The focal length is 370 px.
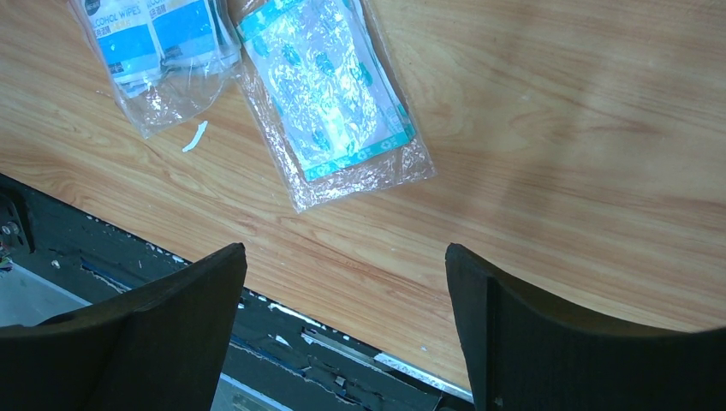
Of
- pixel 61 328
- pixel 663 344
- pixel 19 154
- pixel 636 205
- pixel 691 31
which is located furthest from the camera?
pixel 19 154

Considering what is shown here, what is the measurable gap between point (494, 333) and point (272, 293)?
0.205 m

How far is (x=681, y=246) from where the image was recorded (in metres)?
0.159

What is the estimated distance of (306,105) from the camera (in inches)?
7.45

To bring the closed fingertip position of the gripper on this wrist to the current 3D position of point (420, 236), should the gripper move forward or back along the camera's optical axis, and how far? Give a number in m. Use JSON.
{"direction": "forward", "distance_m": 0.057}

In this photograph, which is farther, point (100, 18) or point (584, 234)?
point (100, 18)

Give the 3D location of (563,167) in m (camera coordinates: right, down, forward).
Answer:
(0.091, -0.016, 0.163)

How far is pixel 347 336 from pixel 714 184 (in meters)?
0.219

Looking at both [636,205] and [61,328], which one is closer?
[61,328]

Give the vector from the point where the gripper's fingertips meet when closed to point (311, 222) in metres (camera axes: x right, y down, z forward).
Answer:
(-0.024, -0.008, 0.081)

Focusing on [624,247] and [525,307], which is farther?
[624,247]

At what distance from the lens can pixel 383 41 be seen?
0.167m

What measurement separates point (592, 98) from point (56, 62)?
32.5cm

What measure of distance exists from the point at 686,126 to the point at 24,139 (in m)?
0.440

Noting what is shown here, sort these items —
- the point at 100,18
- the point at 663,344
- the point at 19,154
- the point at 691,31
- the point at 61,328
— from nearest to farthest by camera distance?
the point at 663,344 → the point at 61,328 → the point at 691,31 → the point at 100,18 → the point at 19,154

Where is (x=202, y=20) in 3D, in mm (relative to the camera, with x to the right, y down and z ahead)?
(-78, -91, 181)

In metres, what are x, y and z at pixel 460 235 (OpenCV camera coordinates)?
(0.054, 0.017, 0.196)

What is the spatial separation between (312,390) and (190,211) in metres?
0.176

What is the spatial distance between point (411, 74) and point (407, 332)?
16.1 cm

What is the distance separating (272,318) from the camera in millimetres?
287

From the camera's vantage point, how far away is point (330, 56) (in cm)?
17.4

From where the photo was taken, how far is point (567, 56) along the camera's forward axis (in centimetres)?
14.5

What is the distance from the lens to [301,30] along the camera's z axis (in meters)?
0.174

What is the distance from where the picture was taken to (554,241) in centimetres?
17.9

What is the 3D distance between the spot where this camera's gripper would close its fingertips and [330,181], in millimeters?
66

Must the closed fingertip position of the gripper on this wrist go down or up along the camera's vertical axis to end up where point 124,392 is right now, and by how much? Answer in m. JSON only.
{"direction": "down", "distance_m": 0.018}

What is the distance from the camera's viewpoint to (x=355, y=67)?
0.171 metres
